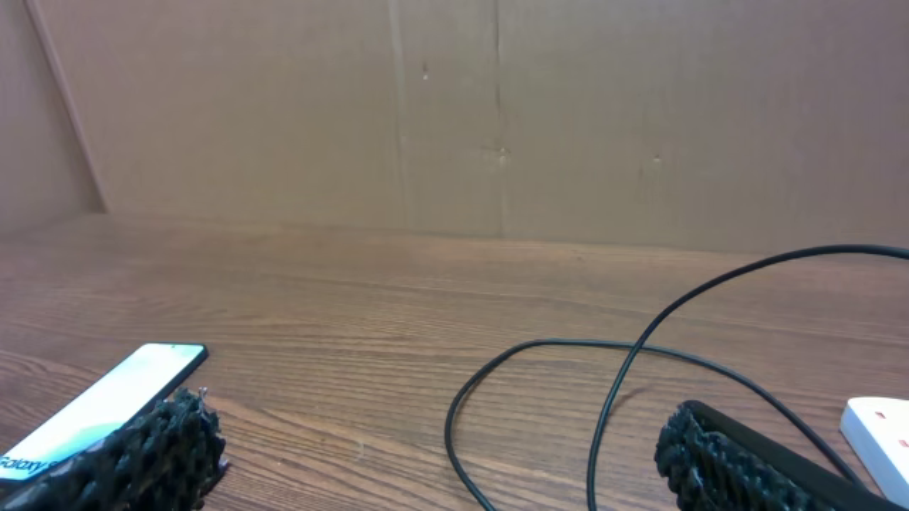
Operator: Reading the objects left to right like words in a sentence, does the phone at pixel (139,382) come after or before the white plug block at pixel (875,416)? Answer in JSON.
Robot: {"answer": "before"}
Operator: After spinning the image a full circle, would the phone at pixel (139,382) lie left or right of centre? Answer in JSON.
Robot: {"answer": "left"}
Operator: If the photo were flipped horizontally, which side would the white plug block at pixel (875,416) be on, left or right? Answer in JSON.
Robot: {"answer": "left"}
